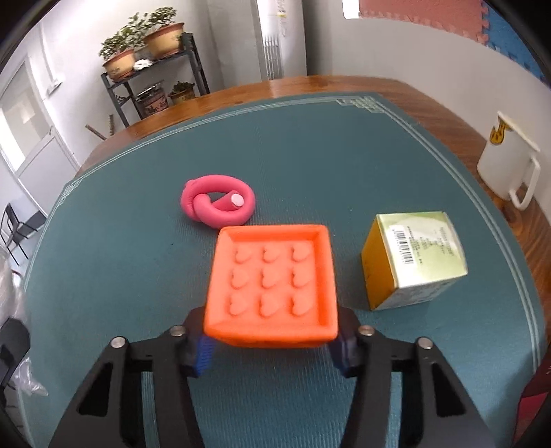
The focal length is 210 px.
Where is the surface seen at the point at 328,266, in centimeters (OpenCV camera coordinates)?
(2.4, 1.3, 8.7)

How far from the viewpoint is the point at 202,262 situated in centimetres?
15.5

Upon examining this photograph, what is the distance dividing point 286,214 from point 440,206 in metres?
0.151

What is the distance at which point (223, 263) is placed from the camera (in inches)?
3.69

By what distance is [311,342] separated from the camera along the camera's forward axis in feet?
0.254

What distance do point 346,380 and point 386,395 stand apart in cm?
6.5

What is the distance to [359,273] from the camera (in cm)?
13.3

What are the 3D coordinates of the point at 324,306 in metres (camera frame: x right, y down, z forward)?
(0.021, 0.028, 0.079)

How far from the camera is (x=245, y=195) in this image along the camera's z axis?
0.163m

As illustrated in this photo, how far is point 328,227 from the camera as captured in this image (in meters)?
0.158

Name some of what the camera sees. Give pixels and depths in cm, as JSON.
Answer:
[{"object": "orange square tray", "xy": [271, 282], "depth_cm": 8.6}, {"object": "glossy box", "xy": [413, 258], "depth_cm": 8.6}, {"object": "coiled pink foam tube", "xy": [216, 203], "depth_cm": 16.1}]

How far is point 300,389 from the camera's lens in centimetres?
9.7

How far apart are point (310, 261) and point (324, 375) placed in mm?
71

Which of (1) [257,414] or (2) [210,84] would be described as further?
(2) [210,84]

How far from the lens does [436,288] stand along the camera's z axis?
0.286 ft

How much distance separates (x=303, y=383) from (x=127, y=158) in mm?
407

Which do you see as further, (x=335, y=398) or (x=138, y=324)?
(x=138, y=324)

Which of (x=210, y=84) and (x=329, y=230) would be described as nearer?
(x=329, y=230)
